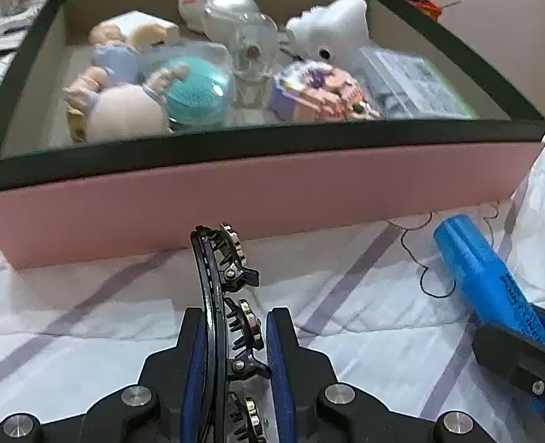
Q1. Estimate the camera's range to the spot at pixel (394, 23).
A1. 29.2cm

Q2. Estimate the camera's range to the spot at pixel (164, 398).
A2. 7.9cm

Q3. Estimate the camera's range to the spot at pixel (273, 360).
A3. 10.2cm

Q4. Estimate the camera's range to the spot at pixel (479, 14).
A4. 121.1cm

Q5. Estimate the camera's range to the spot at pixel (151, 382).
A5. 8.4cm

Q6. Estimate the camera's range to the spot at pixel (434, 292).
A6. 16.5cm

